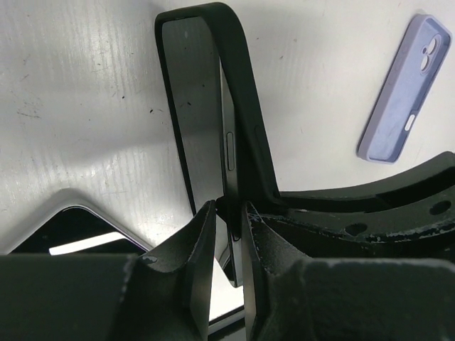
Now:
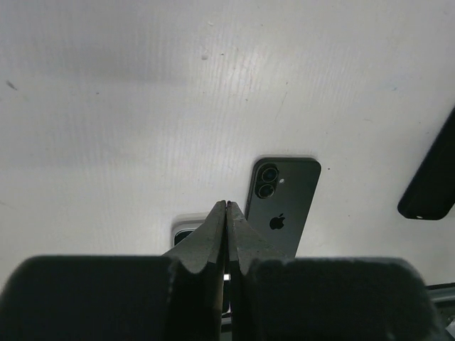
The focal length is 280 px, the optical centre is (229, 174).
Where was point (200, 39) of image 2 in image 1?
out of view
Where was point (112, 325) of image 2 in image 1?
on the gripper
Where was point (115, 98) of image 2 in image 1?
out of view
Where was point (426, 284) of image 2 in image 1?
on the gripper
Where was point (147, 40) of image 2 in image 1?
out of view
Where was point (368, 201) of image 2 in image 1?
hidden
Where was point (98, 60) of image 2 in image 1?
out of view
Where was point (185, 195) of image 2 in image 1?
out of view
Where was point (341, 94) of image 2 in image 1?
out of view
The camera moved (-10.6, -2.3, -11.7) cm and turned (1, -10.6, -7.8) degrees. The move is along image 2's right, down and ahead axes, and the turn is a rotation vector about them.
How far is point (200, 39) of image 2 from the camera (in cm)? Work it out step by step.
Same point in image 1: out of view, so can't triangulate
Depth ≈ 20.1 cm
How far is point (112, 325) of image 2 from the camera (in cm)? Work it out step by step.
Same point in image 1: it moves with the camera, so can't triangulate
Depth ≈ 2.9 cm
